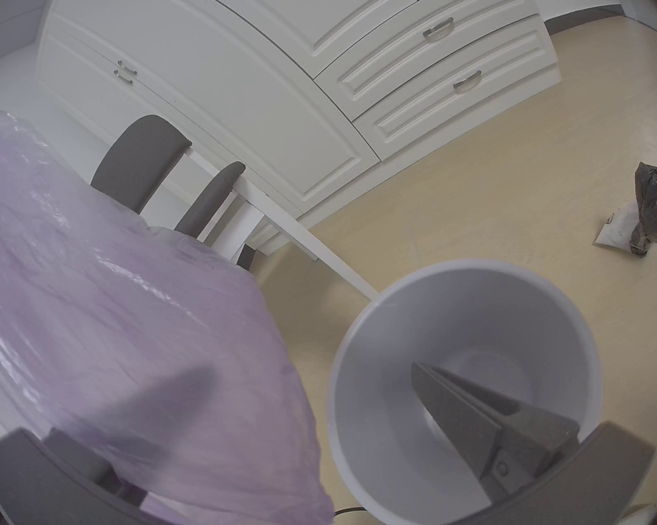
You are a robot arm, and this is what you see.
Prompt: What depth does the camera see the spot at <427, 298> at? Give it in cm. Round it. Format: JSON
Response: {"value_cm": 22}

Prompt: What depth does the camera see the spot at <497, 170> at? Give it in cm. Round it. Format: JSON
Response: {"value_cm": 46}

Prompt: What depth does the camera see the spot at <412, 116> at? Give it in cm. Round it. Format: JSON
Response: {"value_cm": 60}

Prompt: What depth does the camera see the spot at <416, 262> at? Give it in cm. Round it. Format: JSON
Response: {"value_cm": 51}

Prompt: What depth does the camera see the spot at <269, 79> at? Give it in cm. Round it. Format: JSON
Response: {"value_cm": 52}

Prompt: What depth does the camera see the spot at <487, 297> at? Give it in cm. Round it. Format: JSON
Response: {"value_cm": 19}

